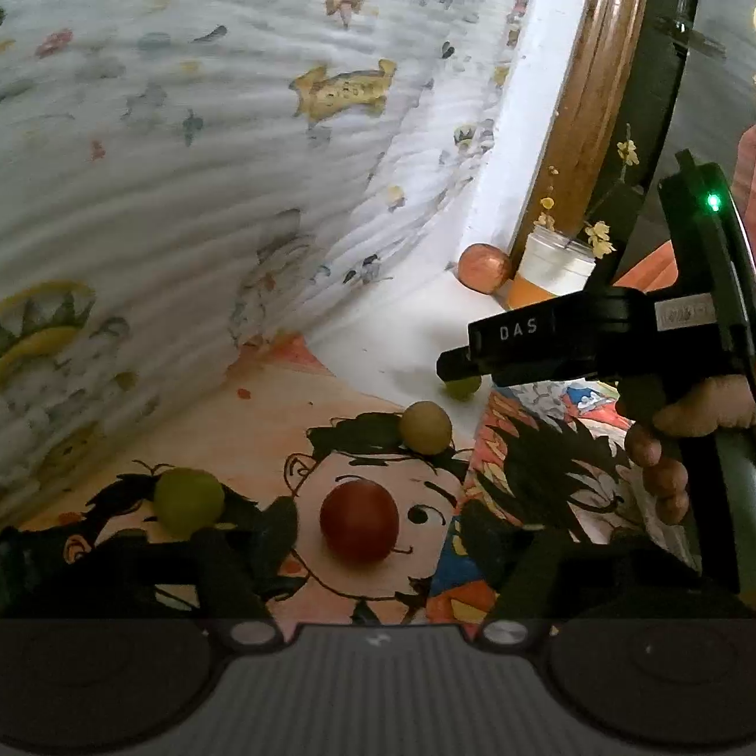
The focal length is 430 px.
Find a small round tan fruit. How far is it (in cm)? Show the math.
Pixel: (425, 426)
Edges: (425, 400), (425, 455)
Apparent size = 455 - 400 = 55 px
Physical size ≈ 2.8 cm
Depth = focal length * physical size / apparent size = 430 * 2.8 / 55 = 21.9 cm
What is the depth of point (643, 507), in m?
0.224
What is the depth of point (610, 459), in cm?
27.9
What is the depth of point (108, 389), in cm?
11.3
